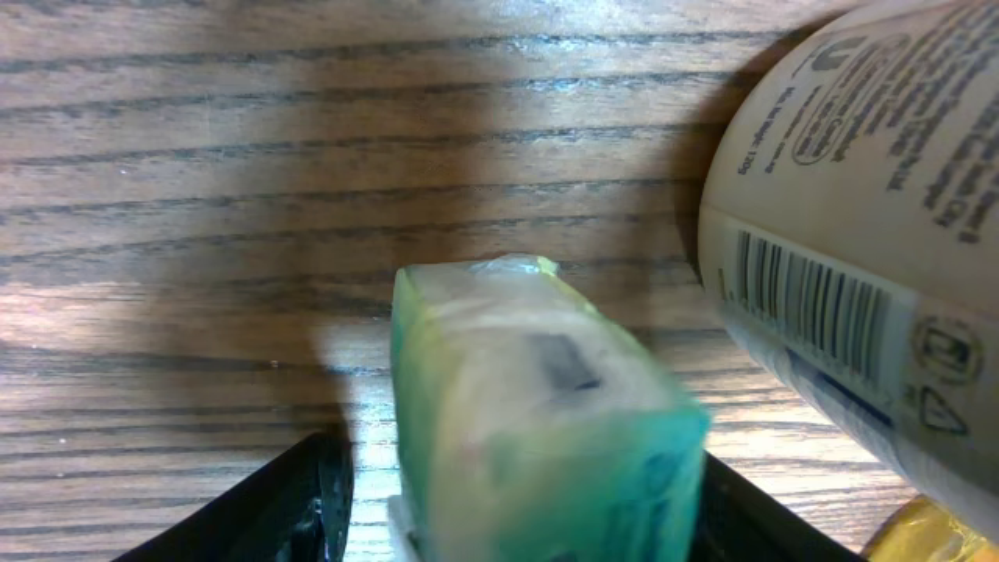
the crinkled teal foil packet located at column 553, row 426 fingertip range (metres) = 0.053
